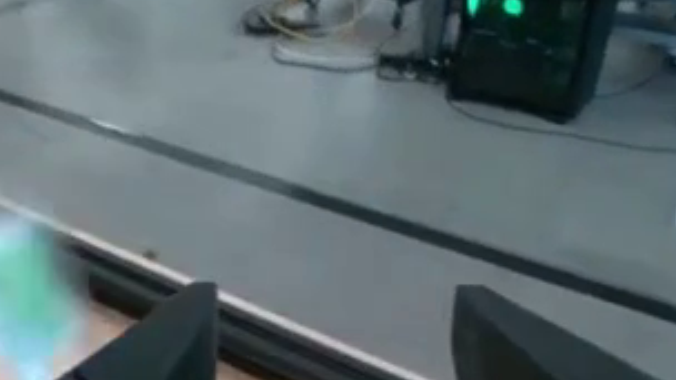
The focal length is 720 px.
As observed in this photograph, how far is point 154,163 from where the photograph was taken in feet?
7.51

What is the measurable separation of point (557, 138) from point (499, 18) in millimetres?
479

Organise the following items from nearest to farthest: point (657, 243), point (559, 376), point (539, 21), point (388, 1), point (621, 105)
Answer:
point (559, 376), point (657, 243), point (539, 21), point (621, 105), point (388, 1)

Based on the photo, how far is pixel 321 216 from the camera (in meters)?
2.08

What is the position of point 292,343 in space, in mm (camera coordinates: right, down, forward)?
(-22, 73, 346)

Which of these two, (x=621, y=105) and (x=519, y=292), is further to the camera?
(x=621, y=105)

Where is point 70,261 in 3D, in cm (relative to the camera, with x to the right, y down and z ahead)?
(-14.7, 3.9, 38.5)

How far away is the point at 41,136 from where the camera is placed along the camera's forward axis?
7.843 feet

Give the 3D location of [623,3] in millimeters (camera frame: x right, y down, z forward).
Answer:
(1145, -756, 3041)

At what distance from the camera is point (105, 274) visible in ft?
1.23

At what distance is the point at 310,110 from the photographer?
8.846ft

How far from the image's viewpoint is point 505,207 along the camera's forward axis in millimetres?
2192

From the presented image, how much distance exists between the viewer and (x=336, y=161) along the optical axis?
2.37 metres

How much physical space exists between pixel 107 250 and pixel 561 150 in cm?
232.9

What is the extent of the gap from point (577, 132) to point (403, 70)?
29.86 inches

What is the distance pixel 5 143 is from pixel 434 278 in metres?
1.48

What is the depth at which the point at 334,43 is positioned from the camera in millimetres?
3308

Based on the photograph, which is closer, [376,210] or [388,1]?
[376,210]

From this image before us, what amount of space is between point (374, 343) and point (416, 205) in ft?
2.03

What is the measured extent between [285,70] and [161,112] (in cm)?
63.8

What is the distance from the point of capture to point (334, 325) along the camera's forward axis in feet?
5.55

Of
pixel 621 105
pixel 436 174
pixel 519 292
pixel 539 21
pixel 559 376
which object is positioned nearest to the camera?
pixel 559 376

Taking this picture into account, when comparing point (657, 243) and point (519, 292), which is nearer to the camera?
point (519, 292)
